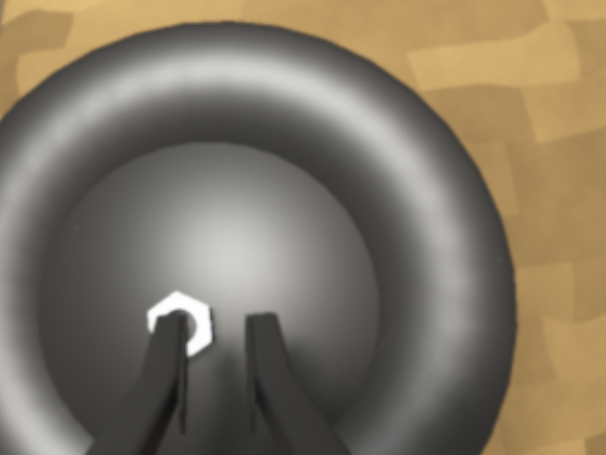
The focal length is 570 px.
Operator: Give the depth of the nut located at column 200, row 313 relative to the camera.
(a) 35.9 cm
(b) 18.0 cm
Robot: b
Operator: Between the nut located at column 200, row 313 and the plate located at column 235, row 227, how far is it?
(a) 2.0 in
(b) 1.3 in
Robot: b
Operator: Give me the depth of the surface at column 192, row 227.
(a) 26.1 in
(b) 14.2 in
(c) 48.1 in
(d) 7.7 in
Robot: d
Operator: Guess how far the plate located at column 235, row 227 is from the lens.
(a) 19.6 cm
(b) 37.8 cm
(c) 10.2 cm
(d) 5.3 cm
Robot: a
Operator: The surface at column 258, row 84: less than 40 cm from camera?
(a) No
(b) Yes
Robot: b
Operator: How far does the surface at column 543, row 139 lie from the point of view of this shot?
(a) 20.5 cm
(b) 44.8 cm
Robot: a
